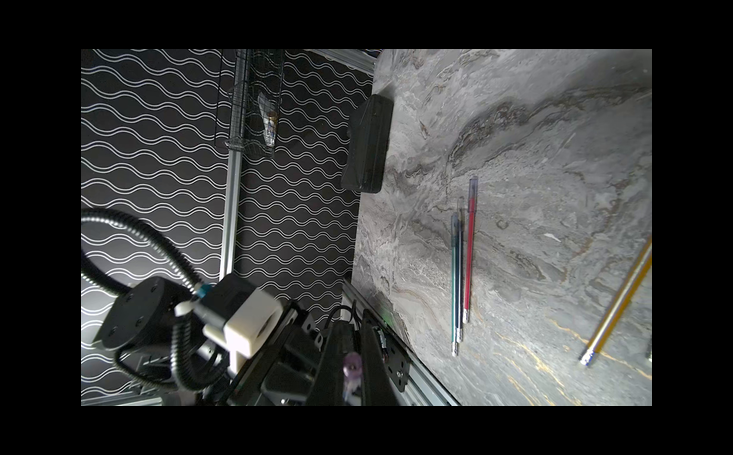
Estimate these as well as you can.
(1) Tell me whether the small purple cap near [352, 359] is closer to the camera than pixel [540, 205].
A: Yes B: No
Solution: A
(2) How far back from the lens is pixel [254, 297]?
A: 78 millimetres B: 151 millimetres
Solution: B
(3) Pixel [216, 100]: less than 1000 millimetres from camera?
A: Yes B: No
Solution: A
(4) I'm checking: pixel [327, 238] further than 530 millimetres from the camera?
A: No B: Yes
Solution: B
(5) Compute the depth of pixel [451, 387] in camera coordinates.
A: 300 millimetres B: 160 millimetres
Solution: A
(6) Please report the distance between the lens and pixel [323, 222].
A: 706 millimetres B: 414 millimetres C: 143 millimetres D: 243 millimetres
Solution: A
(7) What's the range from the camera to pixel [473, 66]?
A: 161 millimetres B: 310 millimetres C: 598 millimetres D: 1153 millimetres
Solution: B
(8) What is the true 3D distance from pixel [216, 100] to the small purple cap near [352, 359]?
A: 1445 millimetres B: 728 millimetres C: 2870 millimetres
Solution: B
